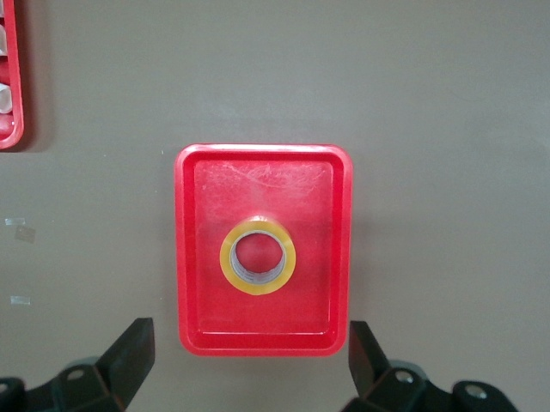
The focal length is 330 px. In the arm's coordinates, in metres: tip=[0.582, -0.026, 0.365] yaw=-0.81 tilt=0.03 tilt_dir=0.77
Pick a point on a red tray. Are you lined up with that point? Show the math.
Red tray: at (293, 184)
Going straight down, the gripper lands at: (267, 230)
Error right in the picture ≈ 0.040 m
Error up in the picture ≈ 0.064 m
Picture right, in the arm's axes = (cos(yaw), sin(yaw)) = (cos(-0.81), sin(-0.81)) = (0.689, -0.724)
Picture up, in the arm's axes = (-sin(yaw), cos(yaw)) = (0.724, 0.689)
Move = error right × picture right + error up × picture up = 0.040 × (0.689, -0.724) + 0.064 × (0.724, 0.689) = (0.074, 0.015) m
Target = tip + move = (0.582, -0.026) + (0.074, 0.015) = (0.656, -0.011) m
Distance to move = √(0.074² + 0.015²) = 0.076 m
Lined up (within 0.02 m)? 0.076 ≥ 0.02, so no
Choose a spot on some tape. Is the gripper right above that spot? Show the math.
Tape: at (251, 282)
Going straight down, the gripper lands at: (267, 230)
Error right in the picture ≈ -0.026 m
Error up in the picture ≈ -0.080 m
Picture right, in the arm's axes = (cos(yaw), sin(yaw)) = (cos(-0.81), sin(-0.81)) = (0.689, -0.724)
Picture up, in the arm's axes = (-sin(yaw), cos(yaw)) = (0.724, 0.689)
Move = error right × picture right + error up × picture up = -0.026 × (0.689, -0.724) + (-0.080) × (0.724, 0.689) = (-0.076, -0.036) m
Target = tip + move = (0.582, -0.026) + (-0.076, -0.036) = (0.506, -0.062) m
Distance to move = √((-0.076)² + (-0.036)²) = 0.084 m
Lined up (within 0.02 m)? 0.084 ≥ 0.02, so no
